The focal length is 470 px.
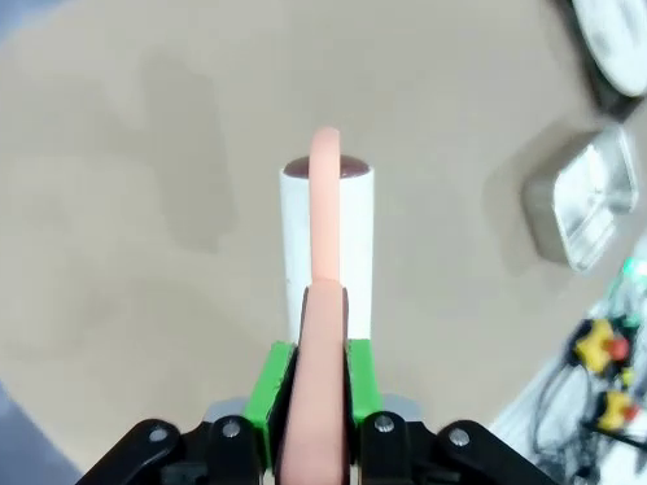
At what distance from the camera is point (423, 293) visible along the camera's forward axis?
0.46 m

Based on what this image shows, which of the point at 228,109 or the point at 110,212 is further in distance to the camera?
the point at 228,109

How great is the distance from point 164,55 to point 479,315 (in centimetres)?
40.6

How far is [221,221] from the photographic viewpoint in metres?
0.36

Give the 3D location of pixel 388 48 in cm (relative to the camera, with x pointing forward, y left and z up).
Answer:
(41.1, -6.1, 18.0)

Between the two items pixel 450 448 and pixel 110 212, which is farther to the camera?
pixel 110 212

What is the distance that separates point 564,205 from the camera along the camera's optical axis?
54.5cm

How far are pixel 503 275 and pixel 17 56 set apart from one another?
0.52m

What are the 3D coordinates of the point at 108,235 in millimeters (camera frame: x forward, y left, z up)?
(327, 161, 5)

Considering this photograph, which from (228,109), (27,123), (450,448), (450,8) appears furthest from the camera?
(450,8)

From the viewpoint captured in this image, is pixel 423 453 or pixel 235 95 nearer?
pixel 423 453

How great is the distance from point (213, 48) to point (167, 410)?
0.30 m

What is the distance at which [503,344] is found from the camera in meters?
0.52

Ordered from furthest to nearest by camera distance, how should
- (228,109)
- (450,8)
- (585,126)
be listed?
(585,126), (450,8), (228,109)

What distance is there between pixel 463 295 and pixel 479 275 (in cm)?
2.9

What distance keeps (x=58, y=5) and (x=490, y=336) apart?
0.53 metres

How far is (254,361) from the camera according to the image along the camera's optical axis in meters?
0.39

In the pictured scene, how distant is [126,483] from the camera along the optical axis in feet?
0.28

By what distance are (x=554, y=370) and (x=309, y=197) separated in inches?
31.41

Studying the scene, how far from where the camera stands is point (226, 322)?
375 millimetres

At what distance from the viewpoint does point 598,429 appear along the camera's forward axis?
0.77 metres

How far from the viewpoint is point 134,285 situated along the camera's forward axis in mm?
340

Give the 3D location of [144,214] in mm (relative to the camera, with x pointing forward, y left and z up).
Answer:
(337, 135, 21)
